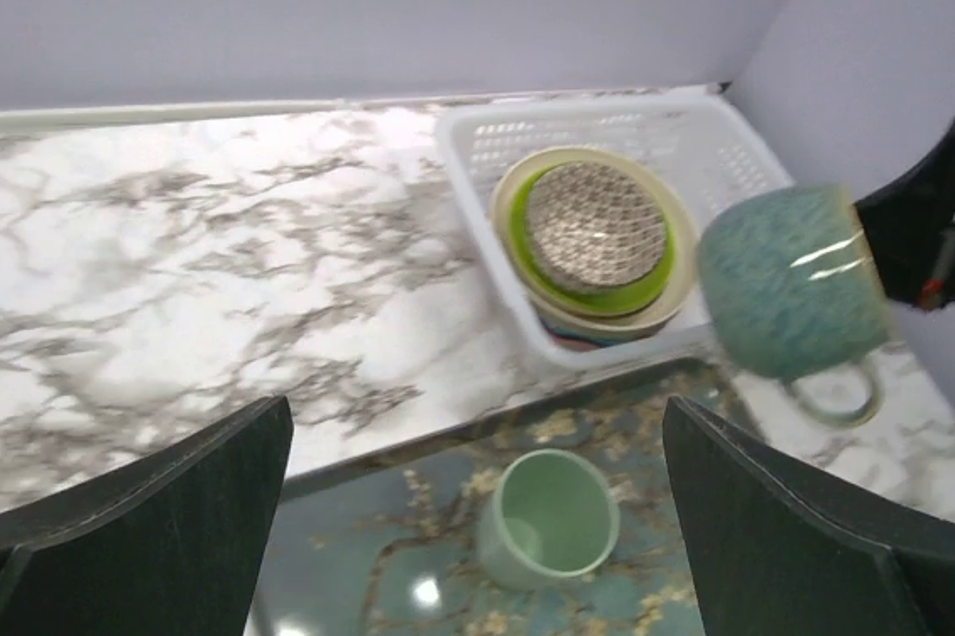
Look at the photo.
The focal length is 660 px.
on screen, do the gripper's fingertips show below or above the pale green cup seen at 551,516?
Above
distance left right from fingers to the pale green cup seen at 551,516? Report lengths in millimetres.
40 millimetres right
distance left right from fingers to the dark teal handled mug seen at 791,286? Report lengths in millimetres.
153 millimetres right
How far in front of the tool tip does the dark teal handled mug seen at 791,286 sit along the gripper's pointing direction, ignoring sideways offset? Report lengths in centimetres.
About 15.1 centimetres
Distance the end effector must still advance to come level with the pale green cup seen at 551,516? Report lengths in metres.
About 0.119 metres
